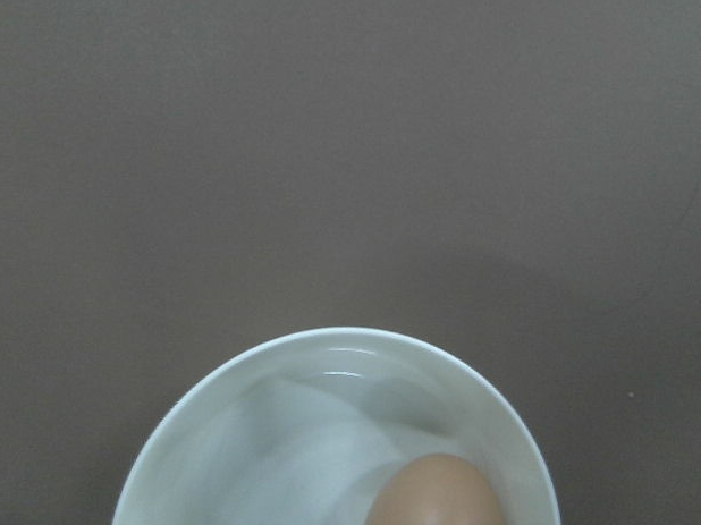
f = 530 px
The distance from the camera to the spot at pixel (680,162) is 212 millimeters.
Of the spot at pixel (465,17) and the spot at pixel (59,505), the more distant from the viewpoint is the spot at pixel (465,17).
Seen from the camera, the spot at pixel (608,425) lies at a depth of 197 millimeters.
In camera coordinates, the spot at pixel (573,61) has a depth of 212 millimeters.
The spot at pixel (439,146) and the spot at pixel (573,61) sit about 67 millimeters from each other.
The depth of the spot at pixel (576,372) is 198 millimeters.
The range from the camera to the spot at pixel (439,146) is 202 millimeters.
